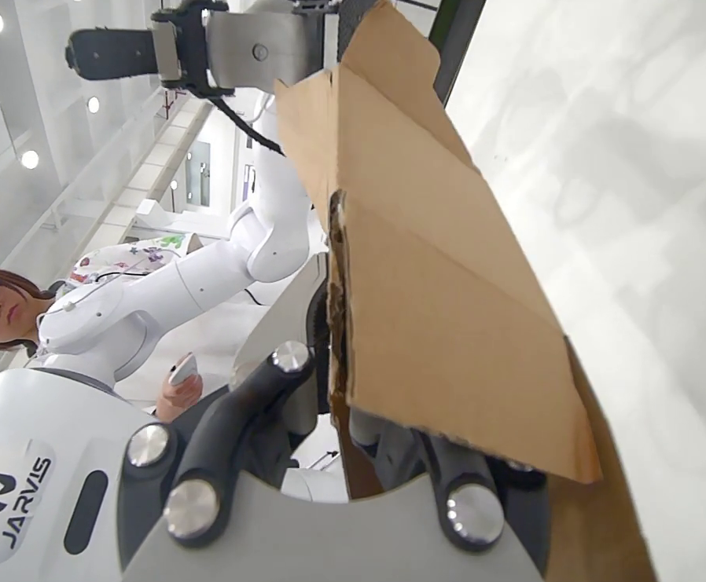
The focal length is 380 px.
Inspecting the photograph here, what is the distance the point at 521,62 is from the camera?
0.384 metres

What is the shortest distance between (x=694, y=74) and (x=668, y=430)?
9.12 inches

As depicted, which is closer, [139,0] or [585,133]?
[585,133]

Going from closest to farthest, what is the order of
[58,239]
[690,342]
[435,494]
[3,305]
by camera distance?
[435,494] → [690,342] → [3,305] → [58,239]

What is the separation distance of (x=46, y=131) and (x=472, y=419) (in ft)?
21.130

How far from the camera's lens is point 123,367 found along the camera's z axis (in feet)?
1.751

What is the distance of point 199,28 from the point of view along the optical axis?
0.171m

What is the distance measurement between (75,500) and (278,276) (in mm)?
355

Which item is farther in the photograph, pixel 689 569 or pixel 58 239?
pixel 58 239

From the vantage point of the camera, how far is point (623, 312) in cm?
27.0

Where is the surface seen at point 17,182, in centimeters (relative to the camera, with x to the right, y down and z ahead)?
(-436.6, -138.1, 447.7)

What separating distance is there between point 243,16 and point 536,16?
348 mm

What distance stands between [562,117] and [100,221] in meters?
6.668

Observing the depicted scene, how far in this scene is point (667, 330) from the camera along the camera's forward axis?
238 millimetres

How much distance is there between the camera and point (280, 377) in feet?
0.260

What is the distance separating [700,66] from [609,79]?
2.97 inches

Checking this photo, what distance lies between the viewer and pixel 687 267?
0.735 feet

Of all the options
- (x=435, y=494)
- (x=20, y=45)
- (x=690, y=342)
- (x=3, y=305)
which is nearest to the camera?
(x=435, y=494)

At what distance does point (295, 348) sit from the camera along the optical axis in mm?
85

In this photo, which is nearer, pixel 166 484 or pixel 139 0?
pixel 166 484

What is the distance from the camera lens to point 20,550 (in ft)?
0.962

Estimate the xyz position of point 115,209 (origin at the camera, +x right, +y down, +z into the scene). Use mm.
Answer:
(-3724, -1269, 5612)

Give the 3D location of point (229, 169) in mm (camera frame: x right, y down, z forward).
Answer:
(-2113, -2054, 6081)
